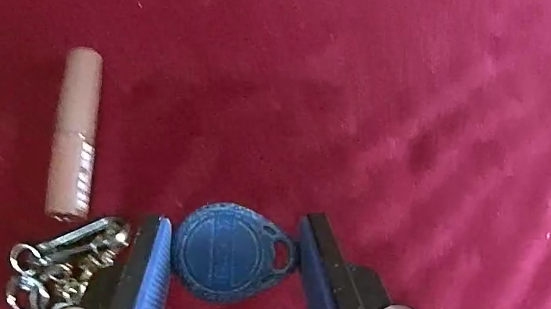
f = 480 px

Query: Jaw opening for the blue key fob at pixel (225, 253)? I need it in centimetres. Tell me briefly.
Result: Maybe 2.9 centimetres.
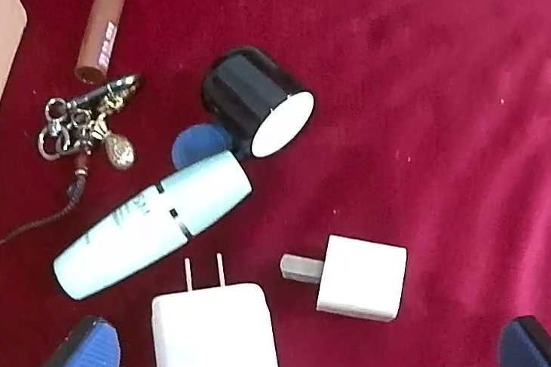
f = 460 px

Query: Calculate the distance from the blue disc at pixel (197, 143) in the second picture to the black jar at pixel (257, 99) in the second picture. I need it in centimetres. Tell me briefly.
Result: roughly 4.1 centimetres
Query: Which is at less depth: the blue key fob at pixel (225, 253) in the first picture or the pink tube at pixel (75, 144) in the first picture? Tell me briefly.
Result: Going with the blue key fob.
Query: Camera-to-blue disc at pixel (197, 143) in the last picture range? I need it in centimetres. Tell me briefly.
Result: Estimated at 19.9 centimetres.
